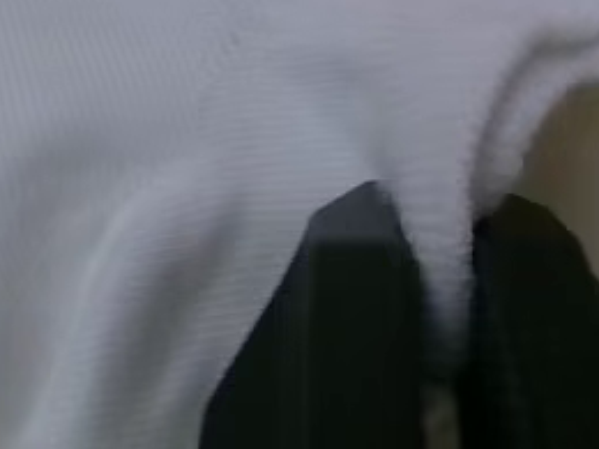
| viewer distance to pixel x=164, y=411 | 3.9 in |
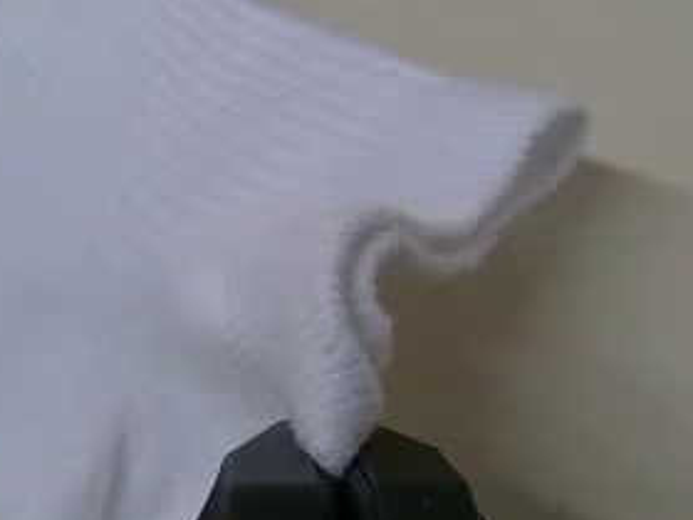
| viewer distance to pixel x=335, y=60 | 5.8 in |
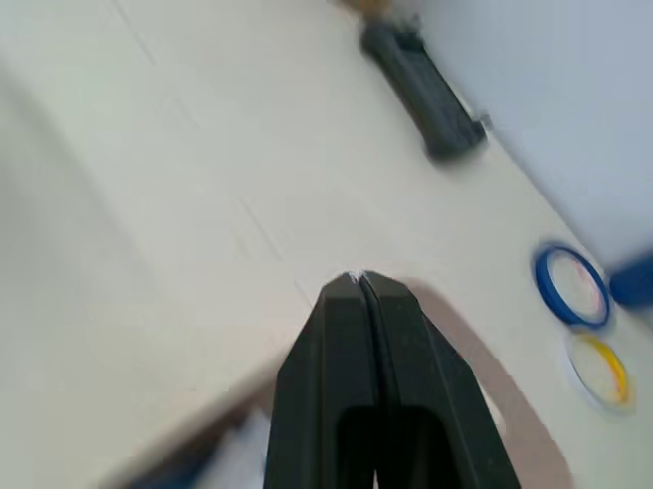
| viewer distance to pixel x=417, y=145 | 18.9 in |
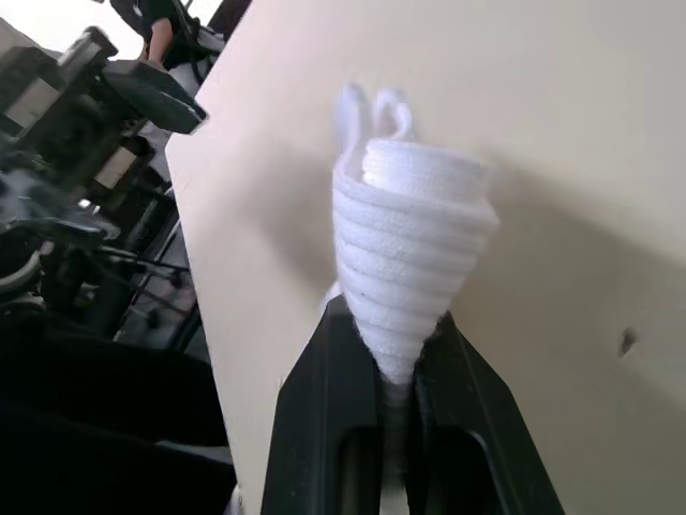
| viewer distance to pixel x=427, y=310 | 2.6 in |
